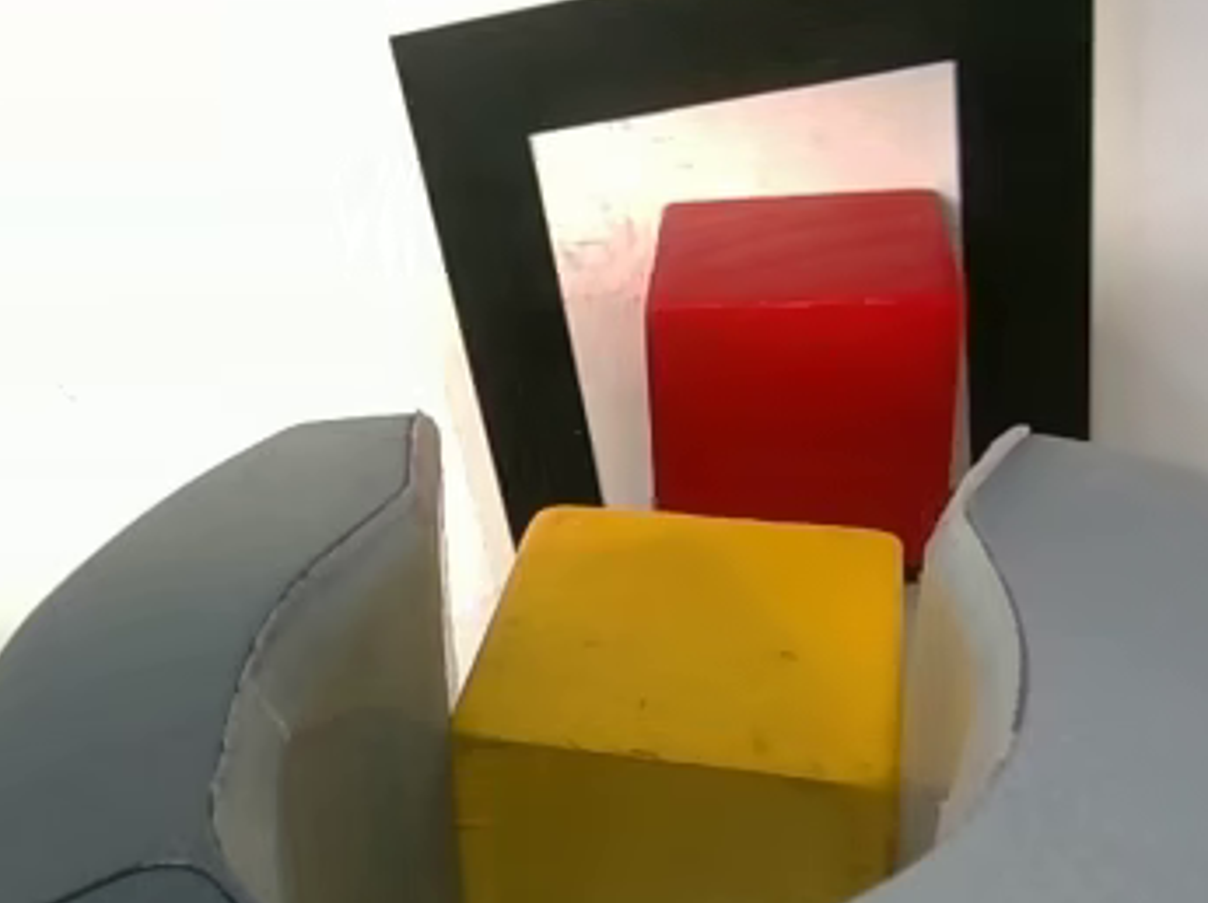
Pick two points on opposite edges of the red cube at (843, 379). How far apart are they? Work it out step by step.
Physical span: about 3.9 cm
Edges: (649, 379), (957, 379)
Span in the image = 957 - 649 = 308 px
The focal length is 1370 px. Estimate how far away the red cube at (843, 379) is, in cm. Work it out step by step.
Distance from the camera = focal length * physical span / span in the image = 1370 * 3.9 / 308 = 17.3 cm
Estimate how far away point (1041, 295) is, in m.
0.206
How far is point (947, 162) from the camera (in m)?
0.198
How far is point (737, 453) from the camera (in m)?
0.186
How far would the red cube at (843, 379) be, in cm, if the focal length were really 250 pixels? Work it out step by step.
Distance from the camera = focal length * physical span / span in the image = 250 * 3.9 / 308 = 3.2 cm
